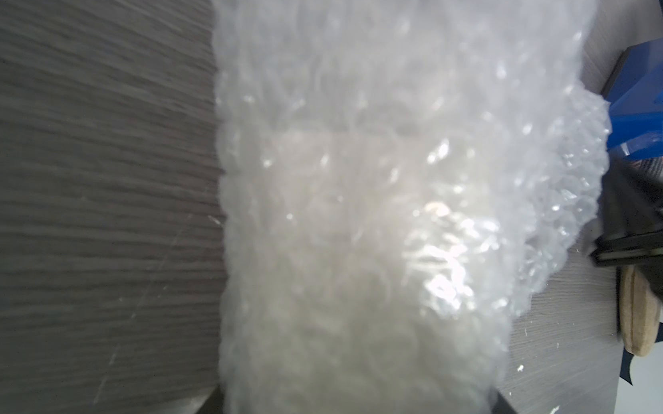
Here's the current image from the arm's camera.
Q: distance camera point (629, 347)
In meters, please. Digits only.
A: 0.387
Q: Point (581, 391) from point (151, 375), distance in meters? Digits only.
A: 0.472
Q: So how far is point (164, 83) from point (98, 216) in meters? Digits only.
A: 0.041
